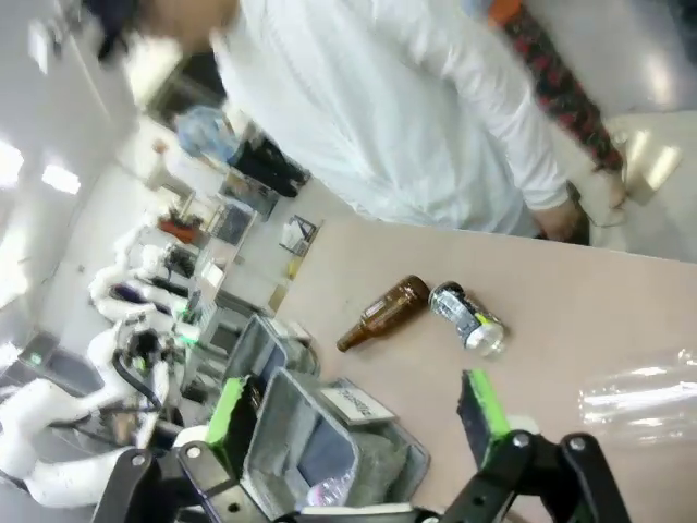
[request] From this vantage point, how far off is the surface at (663, 271)?
A: 145.6 centimeters
B: 31.3 centimeters
C: 313.9 centimeters
D: 67.5 centimeters
[reply] B
[request] Looking at this photo, what's the depth of the surface at (526, 15)?
A: 51.8 centimeters
B: 83.5 centimeters
C: 32.1 centimeters
D: 19.9 centimeters
[reply] B
[request] Is the gap between the camera and the surface at (343, 19) smaller than 70 centimeters?
A: Yes
B: No
[reply] A
[request] how far is it the surface at (526, 15) to the surface at (343, 19)
A: 50.6 centimeters
B: 71.6 centimeters
C: 35.8 centimeters
[reply] B
[request] Has the surface at (450, 71) got more than 23 centimeters of space between it and the camera?
A: Yes
B: No
[reply] A
[request] Is the distance from the camera to the surface at (293, 207) greater than the distance to the surface at (586, 40)?
A: No
B: Yes
[reply] B
[request] Please determine how far apart the surface at (487, 354) and the surface at (586, 40) are.
A: 584.4 centimeters
B: 215.1 centimeters
C: 130.5 centimeters
D: 354.5 centimeters
[reply] B
